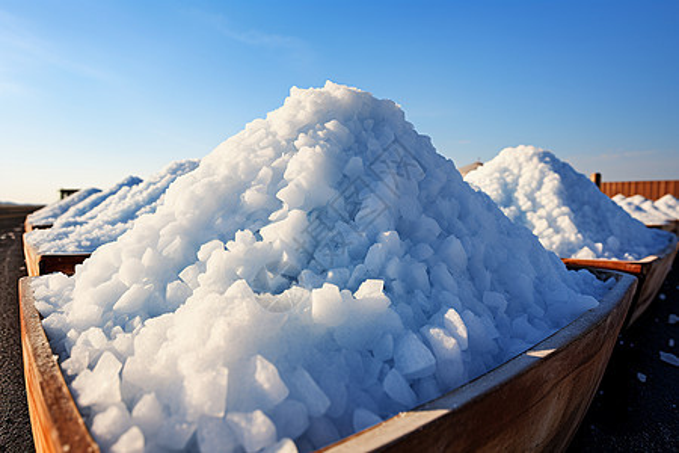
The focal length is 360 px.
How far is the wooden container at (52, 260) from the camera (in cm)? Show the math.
Endpoints: (22, 237), (89, 257)
Physical span ≈ 41.8 cm
Span in pixels = √((89 − 22)² + (257 − 237)²) = 70 px
Distance from the camera = focal length × physical span / span in pixels = 360 × 41.8 / 70 = 215.0 cm
